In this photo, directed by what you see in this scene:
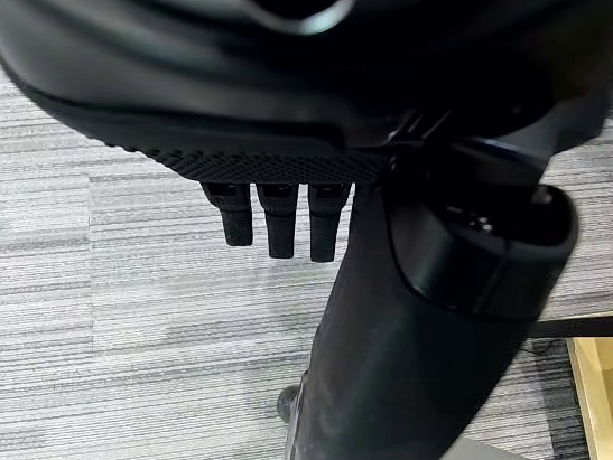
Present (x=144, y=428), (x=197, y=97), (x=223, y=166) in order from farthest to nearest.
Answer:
(x=144, y=428) → (x=223, y=166) → (x=197, y=97)

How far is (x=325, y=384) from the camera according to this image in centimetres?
8.1

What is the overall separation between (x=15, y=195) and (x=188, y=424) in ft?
1.456

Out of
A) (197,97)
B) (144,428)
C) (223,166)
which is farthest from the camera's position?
(144,428)

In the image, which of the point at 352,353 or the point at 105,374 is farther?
the point at 105,374

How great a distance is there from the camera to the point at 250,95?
0.052m

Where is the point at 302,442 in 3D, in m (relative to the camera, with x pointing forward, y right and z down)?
(0.098, -0.001, 0.064)

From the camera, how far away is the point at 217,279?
527 mm

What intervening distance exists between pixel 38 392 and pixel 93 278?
0.180m

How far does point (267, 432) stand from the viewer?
1.611 feet

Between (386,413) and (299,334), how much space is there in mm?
461

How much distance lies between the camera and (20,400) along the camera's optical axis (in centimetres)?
48.3

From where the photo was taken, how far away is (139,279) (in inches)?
20.55

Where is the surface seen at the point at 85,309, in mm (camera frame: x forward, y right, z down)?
(510, -335, 121)

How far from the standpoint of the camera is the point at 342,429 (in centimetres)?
8.1

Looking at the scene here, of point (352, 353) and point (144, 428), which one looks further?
point (144, 428)

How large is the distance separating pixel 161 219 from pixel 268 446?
0.383 meters

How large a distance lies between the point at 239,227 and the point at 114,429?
505 millimetres

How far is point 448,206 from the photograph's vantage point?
0.054 meters

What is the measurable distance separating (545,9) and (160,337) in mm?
563

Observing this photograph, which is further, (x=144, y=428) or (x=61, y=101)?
(x=144, y=428)

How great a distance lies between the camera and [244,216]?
0.490 feet

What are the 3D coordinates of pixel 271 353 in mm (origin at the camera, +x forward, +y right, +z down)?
(508, -54, 190)
